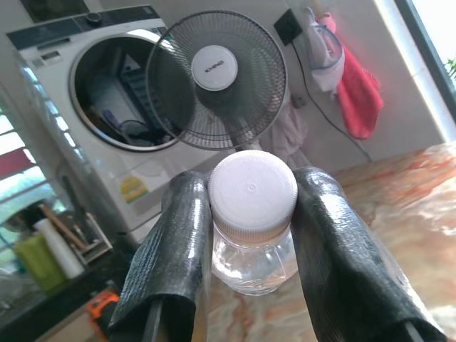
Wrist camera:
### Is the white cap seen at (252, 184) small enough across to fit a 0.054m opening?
yes

